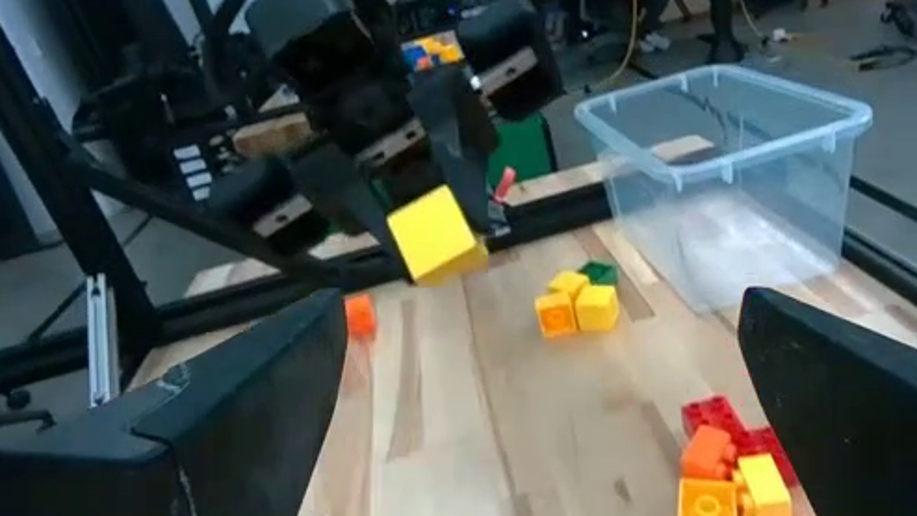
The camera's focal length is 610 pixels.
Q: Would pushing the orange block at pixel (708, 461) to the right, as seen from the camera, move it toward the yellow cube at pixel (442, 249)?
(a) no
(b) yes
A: (a)
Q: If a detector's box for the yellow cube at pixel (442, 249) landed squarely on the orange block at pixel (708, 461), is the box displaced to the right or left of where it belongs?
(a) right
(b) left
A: (a)
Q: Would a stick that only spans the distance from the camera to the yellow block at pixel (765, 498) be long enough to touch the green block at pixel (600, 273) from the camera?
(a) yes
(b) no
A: (b)
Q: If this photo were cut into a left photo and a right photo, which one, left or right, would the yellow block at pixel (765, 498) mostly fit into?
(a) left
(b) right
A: (b)
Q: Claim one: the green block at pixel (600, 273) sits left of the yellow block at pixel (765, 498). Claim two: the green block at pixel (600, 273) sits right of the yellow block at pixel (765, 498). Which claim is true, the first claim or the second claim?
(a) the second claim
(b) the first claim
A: (b)
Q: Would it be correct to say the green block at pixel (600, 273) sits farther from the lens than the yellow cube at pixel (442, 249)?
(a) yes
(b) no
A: (a)
